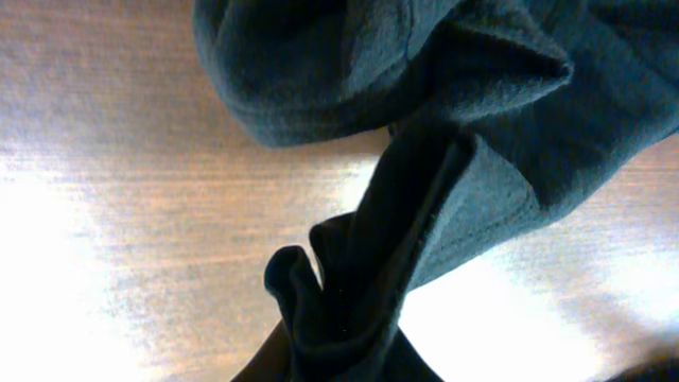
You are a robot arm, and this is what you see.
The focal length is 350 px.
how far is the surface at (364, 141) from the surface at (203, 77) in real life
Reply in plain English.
Close to 65 mm.
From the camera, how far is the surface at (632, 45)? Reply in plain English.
It's roughly 155 mm from the lens.
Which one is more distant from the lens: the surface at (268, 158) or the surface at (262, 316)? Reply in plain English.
The surface at (262, 316), I'd say.
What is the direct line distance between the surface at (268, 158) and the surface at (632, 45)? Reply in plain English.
Approximately 171 mm.
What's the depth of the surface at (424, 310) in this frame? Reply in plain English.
The depth is 209 mm.
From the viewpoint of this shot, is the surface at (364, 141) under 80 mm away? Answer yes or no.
no
